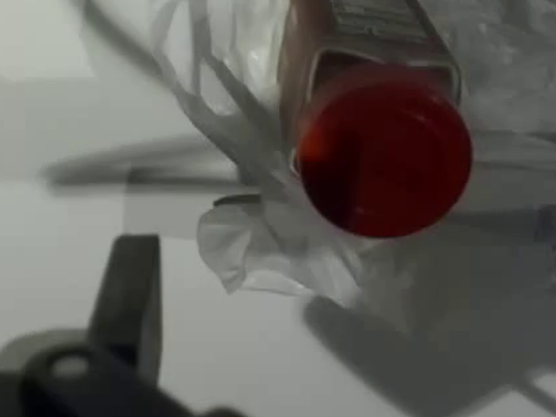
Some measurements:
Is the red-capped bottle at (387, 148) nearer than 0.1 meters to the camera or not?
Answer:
No
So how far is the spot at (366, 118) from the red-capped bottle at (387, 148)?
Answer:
Around 0.010 meters
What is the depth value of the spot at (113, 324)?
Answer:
Around 0.128 meters
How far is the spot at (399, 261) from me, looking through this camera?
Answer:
Around 0.329 meters
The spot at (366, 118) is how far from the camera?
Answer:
Around 0.240 meters
